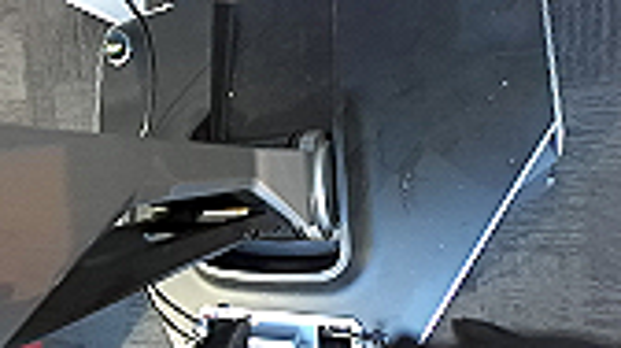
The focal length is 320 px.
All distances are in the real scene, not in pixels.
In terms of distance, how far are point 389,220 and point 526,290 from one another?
1.345 feet

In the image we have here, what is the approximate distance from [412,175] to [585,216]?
419 mm

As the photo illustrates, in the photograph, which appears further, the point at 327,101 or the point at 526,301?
the point at 526,301

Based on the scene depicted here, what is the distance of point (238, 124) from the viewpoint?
486 mm

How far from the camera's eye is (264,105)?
1.566 feet

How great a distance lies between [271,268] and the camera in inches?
16.72

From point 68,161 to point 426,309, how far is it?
368mm

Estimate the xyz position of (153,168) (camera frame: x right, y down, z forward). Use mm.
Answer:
(-72, -4, 155)

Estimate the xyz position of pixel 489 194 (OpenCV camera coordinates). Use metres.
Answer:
(0.206, 0.019, 0.351)

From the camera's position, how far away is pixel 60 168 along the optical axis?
0.377 feet

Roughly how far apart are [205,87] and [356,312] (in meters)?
0.38

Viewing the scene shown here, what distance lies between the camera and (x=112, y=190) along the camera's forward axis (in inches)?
5.24

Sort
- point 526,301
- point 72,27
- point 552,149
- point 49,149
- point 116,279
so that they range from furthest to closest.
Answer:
point 72,27 > point 526,301 > point 552,149 > point 116,279 > point 49,149

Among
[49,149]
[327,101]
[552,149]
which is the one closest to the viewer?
[49,149]

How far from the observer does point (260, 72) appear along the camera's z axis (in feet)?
1.61

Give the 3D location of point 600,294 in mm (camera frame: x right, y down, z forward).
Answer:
(523, 205, 559)

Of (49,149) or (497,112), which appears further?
(497,112)

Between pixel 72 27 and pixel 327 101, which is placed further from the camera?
pixel 72 27

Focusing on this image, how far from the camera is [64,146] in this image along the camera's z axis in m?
0.12

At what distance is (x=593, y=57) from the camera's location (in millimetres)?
552

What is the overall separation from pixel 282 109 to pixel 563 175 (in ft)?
1.69

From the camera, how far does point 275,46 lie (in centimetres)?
49.1

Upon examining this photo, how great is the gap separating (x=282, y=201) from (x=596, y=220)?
0.60m
